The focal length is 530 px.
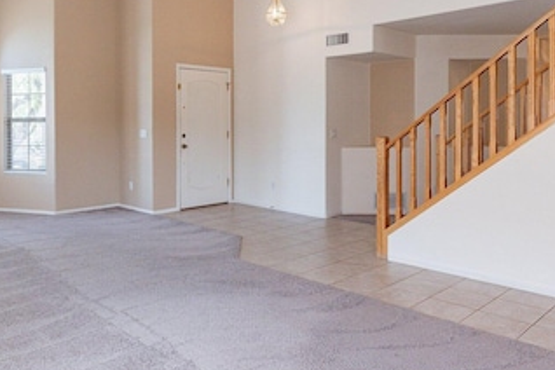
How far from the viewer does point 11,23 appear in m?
6.99

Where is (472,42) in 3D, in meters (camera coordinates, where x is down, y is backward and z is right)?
(-1.89, -6.99, 2.54)

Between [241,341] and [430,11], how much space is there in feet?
12.8

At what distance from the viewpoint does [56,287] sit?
4.16 meters

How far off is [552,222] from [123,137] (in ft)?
18.2

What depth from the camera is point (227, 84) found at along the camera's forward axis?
25.2 ft

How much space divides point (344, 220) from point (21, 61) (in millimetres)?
4854

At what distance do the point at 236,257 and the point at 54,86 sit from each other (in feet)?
12.1

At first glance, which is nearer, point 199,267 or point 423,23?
point 199,267

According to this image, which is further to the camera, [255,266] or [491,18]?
[491,18]

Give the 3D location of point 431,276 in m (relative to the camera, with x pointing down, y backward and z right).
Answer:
(0.72, -4.53, 1.24)

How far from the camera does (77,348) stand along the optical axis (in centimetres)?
310

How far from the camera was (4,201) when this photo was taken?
291 inches

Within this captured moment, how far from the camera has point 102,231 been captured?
6.11 meters

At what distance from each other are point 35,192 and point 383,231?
479 centimetres

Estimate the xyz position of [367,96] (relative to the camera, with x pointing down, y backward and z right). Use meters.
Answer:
(-1.25, -7.41, 1.23)

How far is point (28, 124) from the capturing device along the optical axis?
23.5 feet

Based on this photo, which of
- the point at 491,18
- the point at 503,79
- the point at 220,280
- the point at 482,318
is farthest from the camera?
the point at 503,79

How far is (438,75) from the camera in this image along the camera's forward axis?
7.00 metres

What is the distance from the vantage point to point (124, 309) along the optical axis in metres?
3.69

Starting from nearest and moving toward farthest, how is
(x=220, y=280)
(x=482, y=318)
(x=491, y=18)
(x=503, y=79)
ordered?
(x=482, y=318) → (x=220, y=280) → (x=491, y=18) → (x=503, y=79)

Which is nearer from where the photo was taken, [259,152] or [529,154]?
[529,154]

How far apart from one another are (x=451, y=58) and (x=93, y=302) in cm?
541
